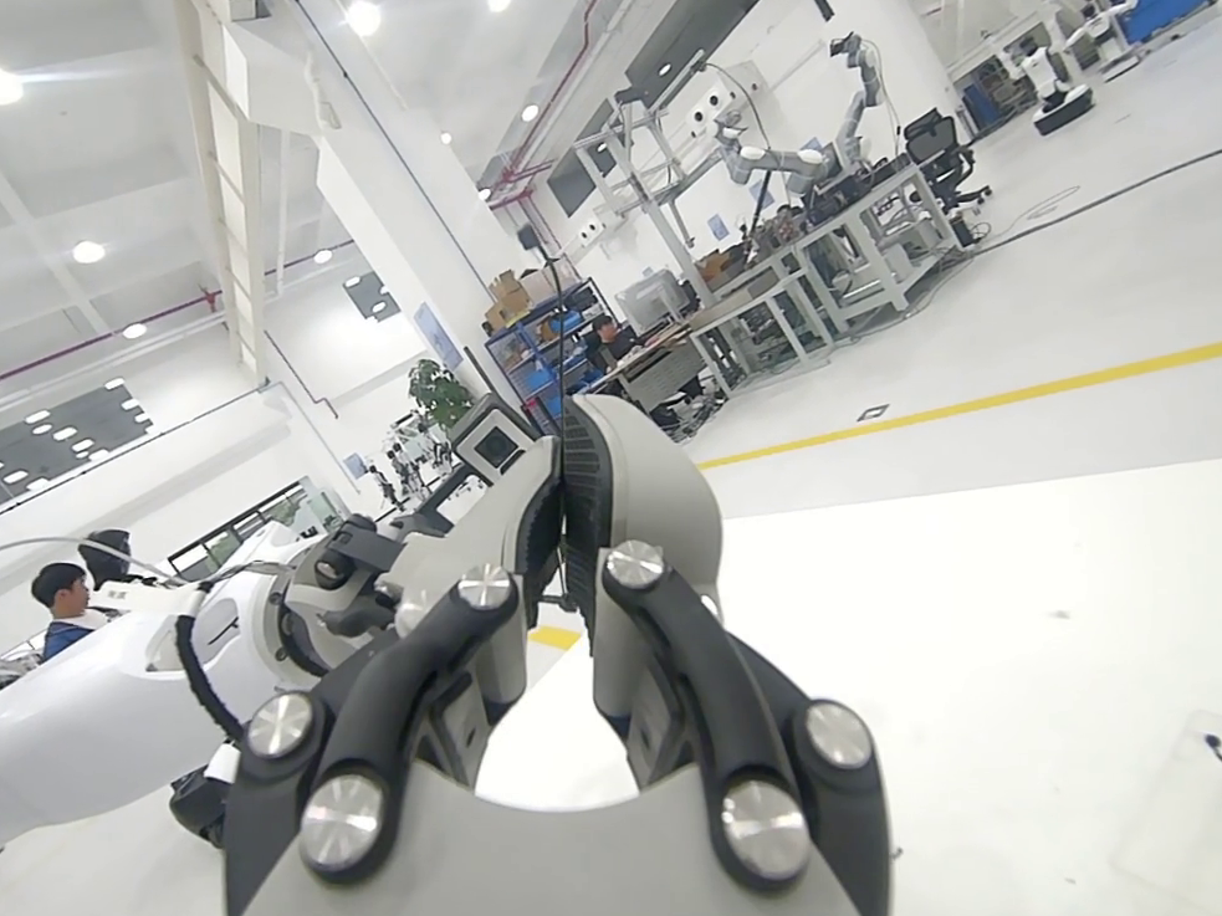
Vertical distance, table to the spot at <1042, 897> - 0.0 cm
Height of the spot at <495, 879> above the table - 29.0 cm
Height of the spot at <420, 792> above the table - 29.8 cm
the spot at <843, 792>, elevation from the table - 27.2 cm
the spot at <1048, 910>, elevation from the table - 0.0 cm
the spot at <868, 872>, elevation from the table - 26.8 cm
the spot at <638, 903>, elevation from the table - 28.2 cm
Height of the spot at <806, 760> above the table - 27.5 cm
